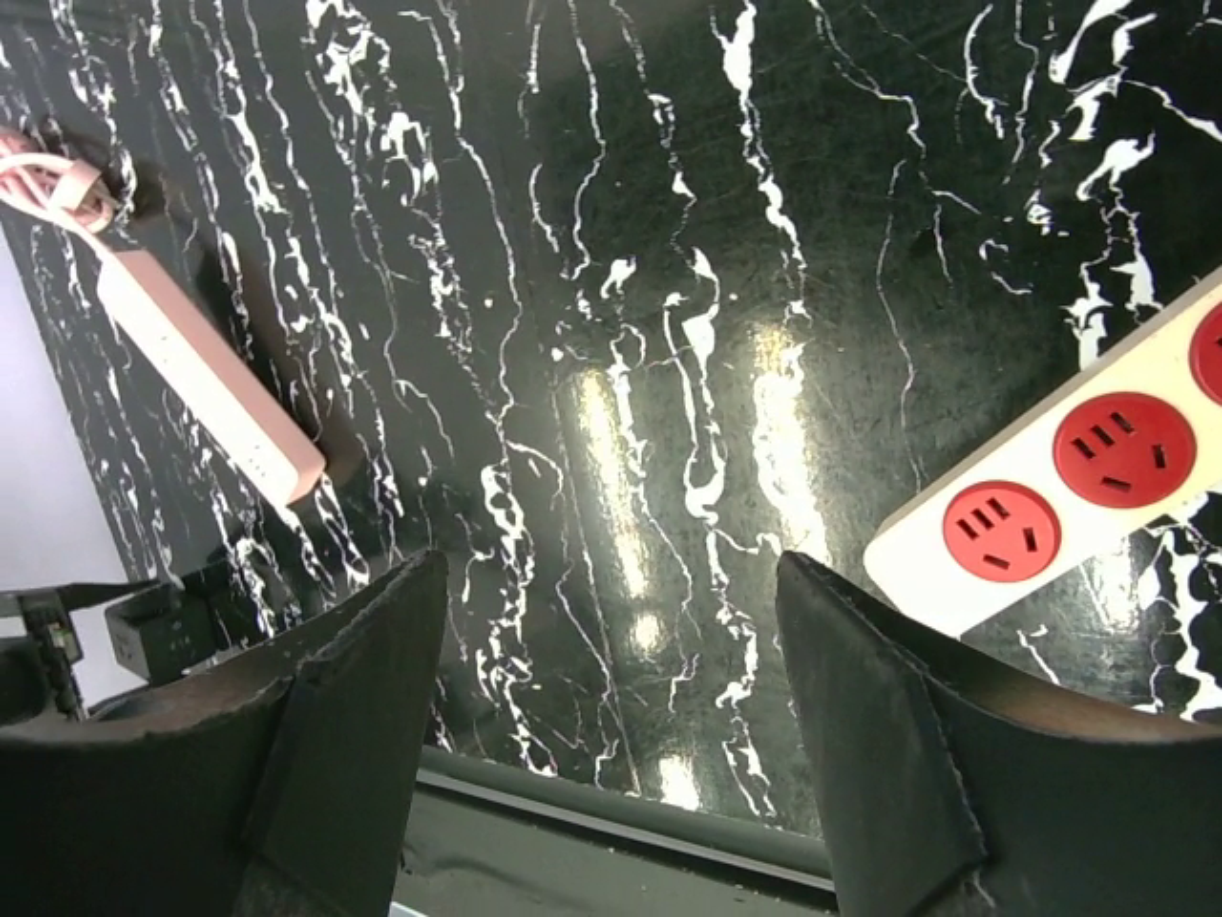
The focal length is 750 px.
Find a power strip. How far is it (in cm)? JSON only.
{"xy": [1121, 444], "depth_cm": 22.6}
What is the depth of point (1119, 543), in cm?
26.0
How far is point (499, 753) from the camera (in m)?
0.490
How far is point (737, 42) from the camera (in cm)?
28.3
